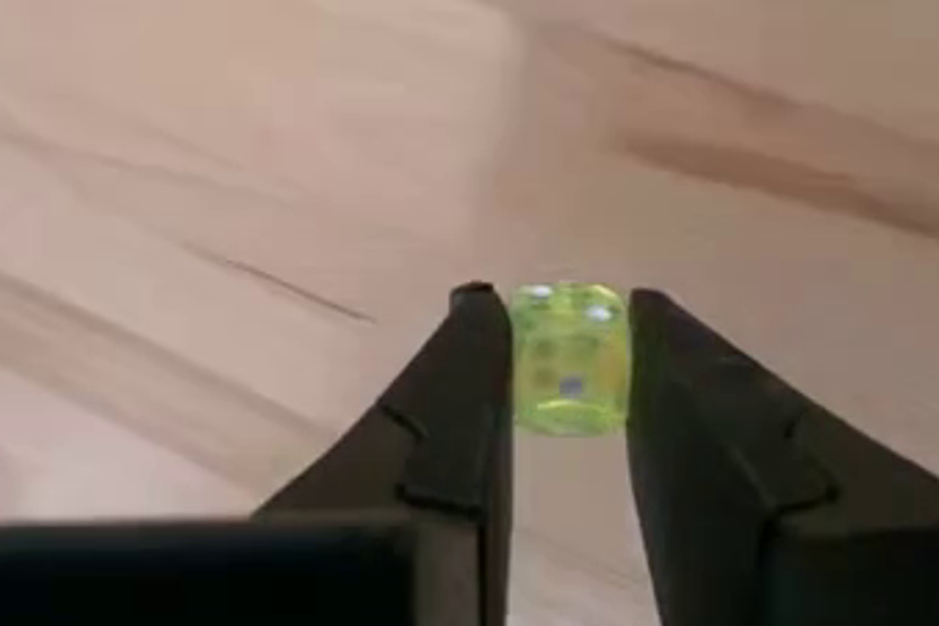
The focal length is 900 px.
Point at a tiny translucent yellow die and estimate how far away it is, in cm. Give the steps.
Position in the image: (569, 358)
Edges: (570, 283), (570, 436)
Size in the image = 436 - 283 = 153 px
Actual size ~ 1.8 cm
Distance = focal length * actual size / size in the image = 900 * 1.8 / 153 = 10.6 cm
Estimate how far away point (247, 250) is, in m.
0.189
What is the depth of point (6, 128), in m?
0.205
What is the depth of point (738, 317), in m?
0.156
